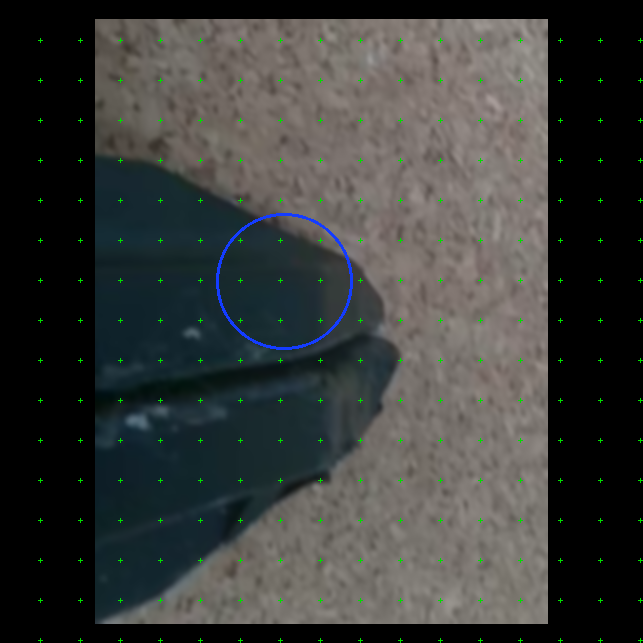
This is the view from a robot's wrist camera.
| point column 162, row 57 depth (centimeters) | 9 |
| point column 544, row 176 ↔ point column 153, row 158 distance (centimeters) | 5 |
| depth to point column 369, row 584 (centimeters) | 11 |
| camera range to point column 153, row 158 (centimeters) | 9 |
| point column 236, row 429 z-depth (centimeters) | 7 |
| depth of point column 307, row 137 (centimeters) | 10 |
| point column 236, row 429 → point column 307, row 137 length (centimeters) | 4 |
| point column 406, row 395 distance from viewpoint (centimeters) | 11 |
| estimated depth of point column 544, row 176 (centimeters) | 12 |
